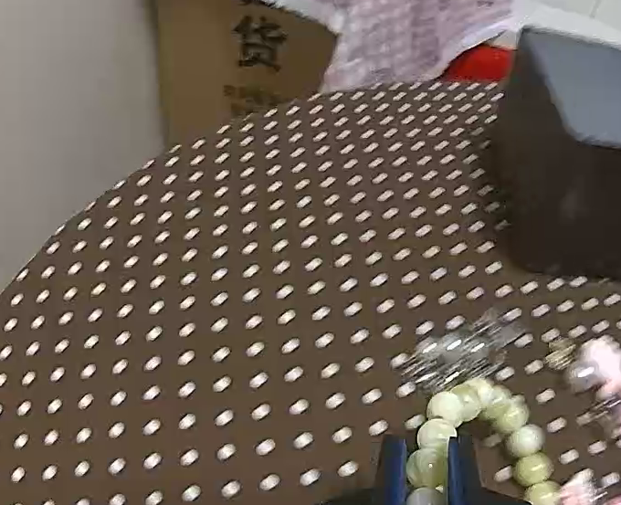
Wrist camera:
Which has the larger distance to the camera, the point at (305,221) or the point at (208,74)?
The point at (208,74).
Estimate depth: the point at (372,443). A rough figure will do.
17 cm.
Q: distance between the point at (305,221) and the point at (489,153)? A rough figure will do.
11 cm.
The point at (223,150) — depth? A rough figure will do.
27 cm.
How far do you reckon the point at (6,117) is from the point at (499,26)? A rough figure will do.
103 cm.
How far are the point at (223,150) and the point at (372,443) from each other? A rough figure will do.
16 cm.
